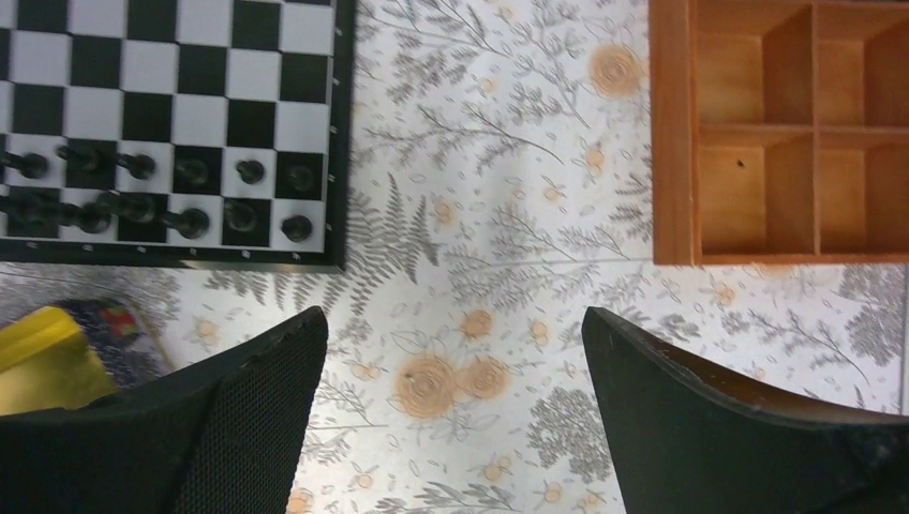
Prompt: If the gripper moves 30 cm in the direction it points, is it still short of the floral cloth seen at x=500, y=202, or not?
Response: No

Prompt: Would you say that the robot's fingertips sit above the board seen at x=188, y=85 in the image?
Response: No

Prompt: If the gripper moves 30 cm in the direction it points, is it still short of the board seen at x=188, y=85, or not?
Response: No

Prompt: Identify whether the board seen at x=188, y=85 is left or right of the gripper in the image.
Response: Left

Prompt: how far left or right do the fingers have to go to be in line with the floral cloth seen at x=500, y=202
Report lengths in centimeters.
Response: Right: 3.0 cm

